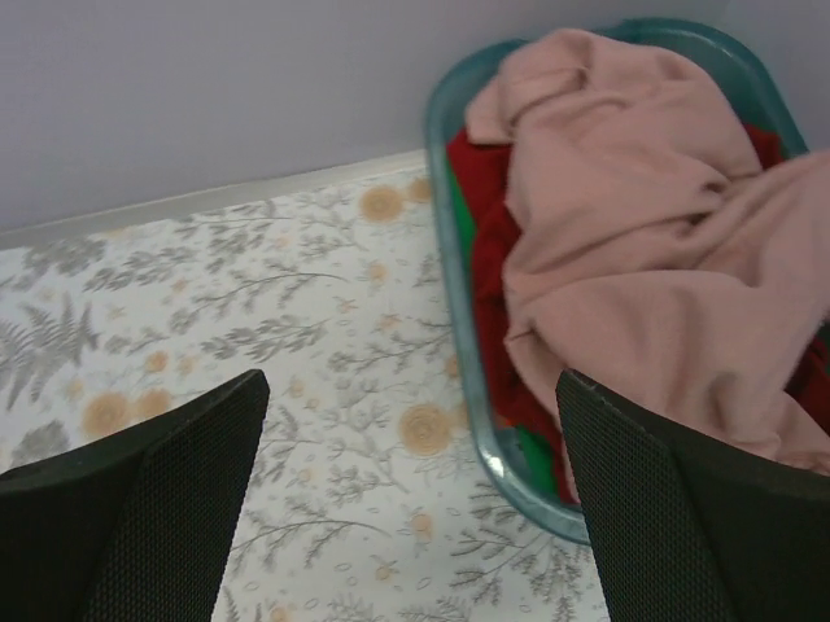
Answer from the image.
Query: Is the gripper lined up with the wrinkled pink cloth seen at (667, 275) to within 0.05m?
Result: no
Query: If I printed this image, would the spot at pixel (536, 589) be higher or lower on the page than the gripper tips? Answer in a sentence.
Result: In the image, the spot at pixel (536, 589) appears lower than the gripper tips.
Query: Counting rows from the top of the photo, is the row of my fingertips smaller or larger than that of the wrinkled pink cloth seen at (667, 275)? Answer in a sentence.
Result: The row number is larger for the fingertips.
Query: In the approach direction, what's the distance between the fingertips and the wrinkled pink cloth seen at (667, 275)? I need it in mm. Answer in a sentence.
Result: The forward offset of the wrinkled pink cloth seen at (667, 275) from the gripper's fingertips along the approach axis is 94mm.
